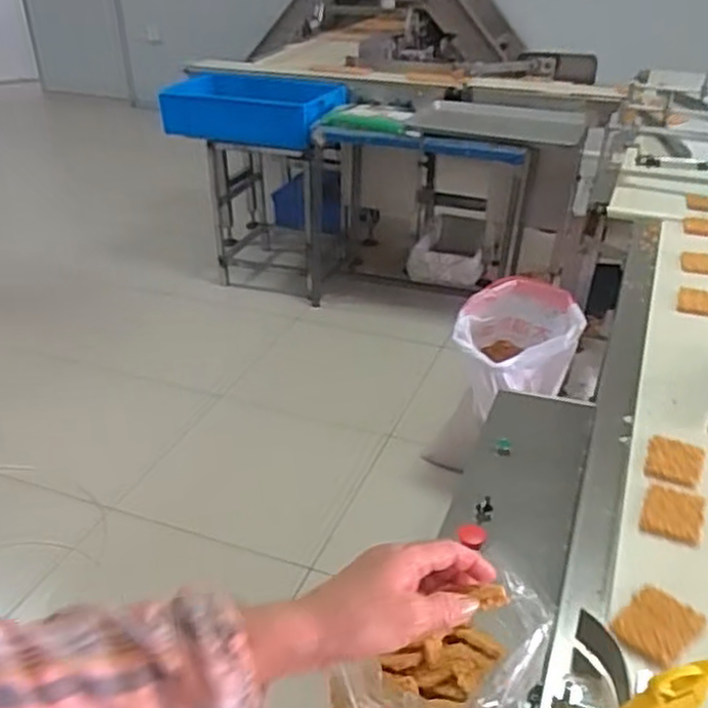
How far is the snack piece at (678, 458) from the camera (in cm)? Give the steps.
Endpoints: (645, 455), (703, 469)
True span: about 8.0 cm
Span in pixels = sqrt((703 - 645)^2 + (469 - 455)^2) = 60 px
Focal length: about 730 px
Distance = focal length * true span / span in pixels = 730 * 8.0 / 60 = 97.3 cm
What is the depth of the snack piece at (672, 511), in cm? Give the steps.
Endpoints: (641, 506), (704, 523)
True span: about 8.0 cm
Span in pixels = sqrt((704 - 641)^2 + (523 - 506)^2) = 65 px
Distance = focal length * true span / span in pixels = 730 * 8.0 / 65 = 89.8 cm
